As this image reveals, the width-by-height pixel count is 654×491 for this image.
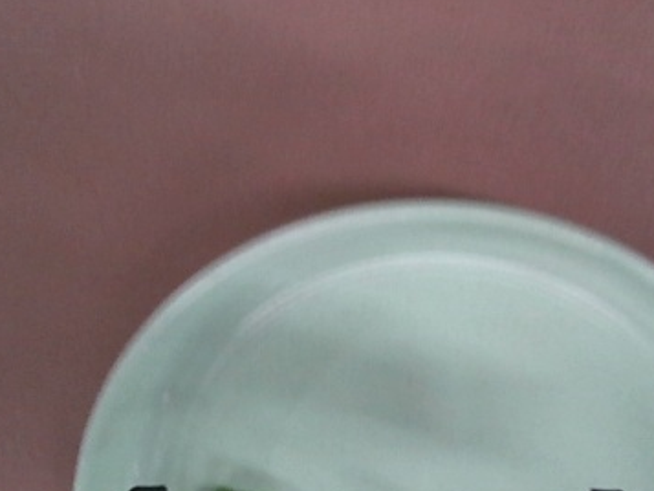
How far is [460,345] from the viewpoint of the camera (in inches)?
7.55

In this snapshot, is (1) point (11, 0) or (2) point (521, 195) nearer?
(2) point (521, 195)

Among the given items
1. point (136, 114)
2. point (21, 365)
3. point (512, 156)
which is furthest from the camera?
point (21, 365)

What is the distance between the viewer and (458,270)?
0.18 metres

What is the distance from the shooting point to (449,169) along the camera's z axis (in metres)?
0.19

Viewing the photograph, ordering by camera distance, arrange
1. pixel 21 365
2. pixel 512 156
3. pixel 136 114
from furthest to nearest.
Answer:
pixel 21 365 → pixel 136 114 → pixel 512 156

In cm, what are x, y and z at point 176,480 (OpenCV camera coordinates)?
(-4.4, 6.9, 21.5)

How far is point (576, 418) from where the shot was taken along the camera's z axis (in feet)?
0.62

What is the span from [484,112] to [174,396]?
0.378 ft

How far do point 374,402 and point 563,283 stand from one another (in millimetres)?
63

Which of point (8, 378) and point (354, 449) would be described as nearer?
point (354, 449)

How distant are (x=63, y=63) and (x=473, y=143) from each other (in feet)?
0.38

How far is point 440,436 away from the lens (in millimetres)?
199

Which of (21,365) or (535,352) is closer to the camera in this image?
(535,352)

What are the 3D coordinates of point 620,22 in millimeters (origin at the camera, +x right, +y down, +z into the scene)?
(74, -57, 172)

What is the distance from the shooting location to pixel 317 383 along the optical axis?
0.667 ft

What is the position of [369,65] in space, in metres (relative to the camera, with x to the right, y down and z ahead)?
(0.012, -0.047, 0.188)

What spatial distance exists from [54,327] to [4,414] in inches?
1.39

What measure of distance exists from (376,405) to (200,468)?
0.186 ft

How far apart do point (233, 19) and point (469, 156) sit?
0.07m

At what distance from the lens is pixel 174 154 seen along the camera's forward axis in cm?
20.4

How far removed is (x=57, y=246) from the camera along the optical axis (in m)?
0.22

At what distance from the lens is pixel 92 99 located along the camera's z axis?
0.21 m
